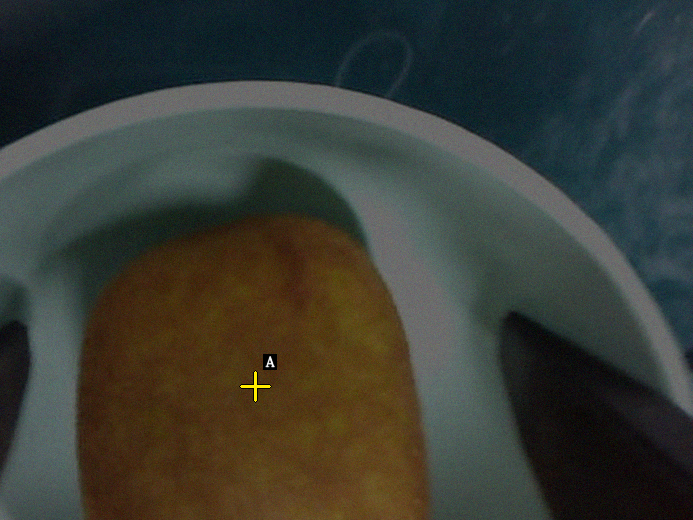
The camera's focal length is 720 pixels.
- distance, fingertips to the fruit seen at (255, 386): 2.3cm
